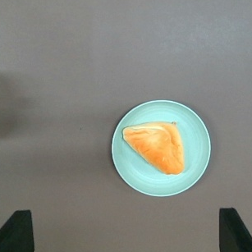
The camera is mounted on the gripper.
Query: Estimate how far from the lens the spot at pixel <125, 121> is. A rough figure will do.
Result: Approximately 642 millimetres
Query: Any idea how far the plate at <198, 122> is from the spot at pixel <210, 104>? A rough figure will do.
Result: Approximately 46 millimetres
Query: how far away is the plate at <198, 122> from the camera in this shot
A rough figure will do.
Result: Approximately 635 millimetres
Query: From the camera, how far is the spot at pixel <167, 154>? A rough figure will do.
Result: Approximately 632 millimetres
Query: At what distance from the camera does the spot at pixel <126, 53> appear? A rough figure will do.
Result: Approximately 631 millimetres
Query: Estimate the camera's range to the spot at pixel <154, 155>. A rough figure will do.
Result: Approximately 630 millimetres
Query: how about the spot at pixel <41, 126>, is it farther than 1500 millimetres from the camera
Result: No
Query: Give me the range from the camera to the spot at pixel <210, 104>. A rough figure will do.
Result: Approximately 640 millimetres
